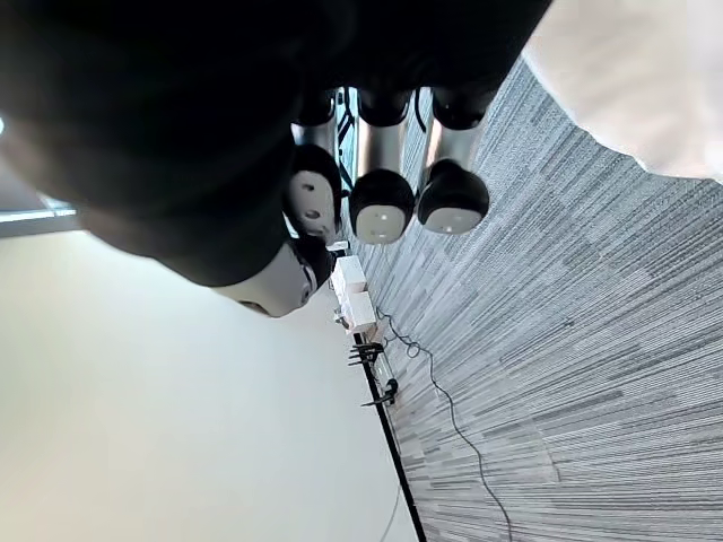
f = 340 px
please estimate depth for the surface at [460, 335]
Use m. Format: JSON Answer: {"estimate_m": 1.408}
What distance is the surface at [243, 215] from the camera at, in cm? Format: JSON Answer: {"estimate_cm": 6.7}
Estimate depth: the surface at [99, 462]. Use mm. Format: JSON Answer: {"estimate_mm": 1849}
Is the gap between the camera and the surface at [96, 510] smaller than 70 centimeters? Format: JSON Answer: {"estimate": false}
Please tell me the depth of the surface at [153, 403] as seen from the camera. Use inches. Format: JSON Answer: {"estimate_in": 80.7}
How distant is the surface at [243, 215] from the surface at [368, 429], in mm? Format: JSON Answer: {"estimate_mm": 2534}
